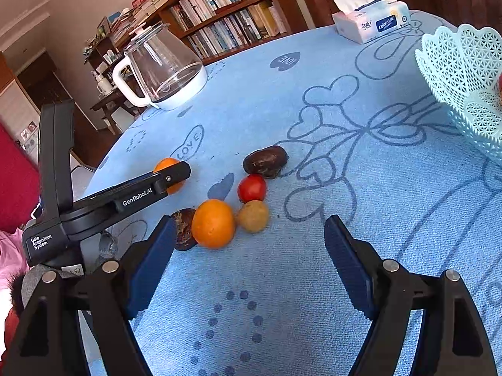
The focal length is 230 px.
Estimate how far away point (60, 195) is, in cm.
11.8
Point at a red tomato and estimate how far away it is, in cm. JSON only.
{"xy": [251, 188], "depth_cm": 20.3}
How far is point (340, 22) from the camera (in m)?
0.355
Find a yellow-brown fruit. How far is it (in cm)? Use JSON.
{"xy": [253, 215], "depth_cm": 18.0}
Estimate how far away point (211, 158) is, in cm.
29.7
